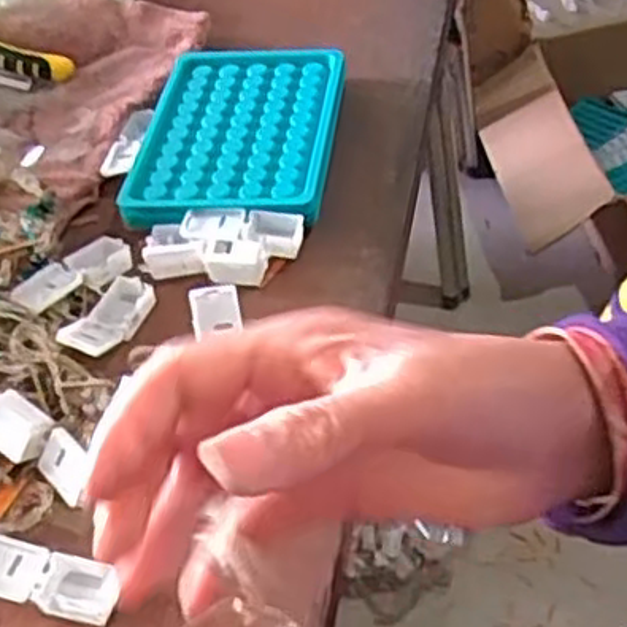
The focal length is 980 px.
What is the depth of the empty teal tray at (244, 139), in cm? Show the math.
Edge pixels: (124, 221), (341, 52)
Actual size ≈ 14.5 cm
Size in the image = √((341 - 124)² + (221 - 52)²) = 275 px
Depth = focal length · actual size / size in the image = 980 · 14.5 / 275 = 51.7 cm
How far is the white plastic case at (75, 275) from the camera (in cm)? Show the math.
Edge pixels: (17, 304), (129, 246)
Actual size ≈ 5.8 cm
Size in the image = √((129 - 17)² + (304 - 246)²) = 126 px
Depth = focal length · actual size / size in the image = 980 · 5.8 / 126 = 45.1 cm
